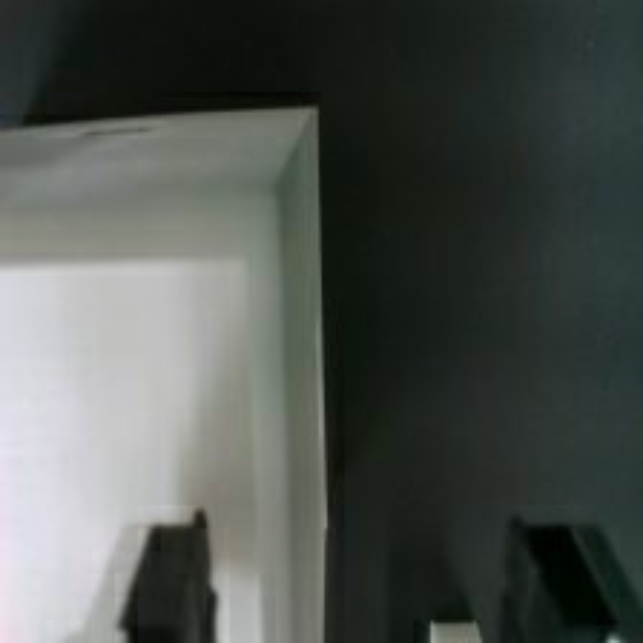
Prompt: Camera-to-pixel (515, 506) range in cm? No need to be exact. Leave out the unit.
Response: 19

Prompt: Determine whether pixel (348, 87) is located at a distance greater than 22 cm from the camera. (Y/N)
Response: N.

Prompt: distance from camera to pixel (469, 354) in cm? No need to be exact. Leave out the unit.
Response: 18

Prompt: I'd like the distance from the camera to pixel (377, 403). I need it in cm. No need to be exact. Leave out the unit.
Response: 19

Prompt: What's the depth to pixel (615, 265) in cm? No need to be exact. Leave out the unit.
Response: 18

Prompt: how far away is pixel (331, 572) from the camera in this shot
I need it in cm. No need to be exact. Leave out the unit.
Response: 20

Prompt: Depth to pixel (314, 33), please. I need it in cm. No need to be exact. Leave out the unit.
Response: 17

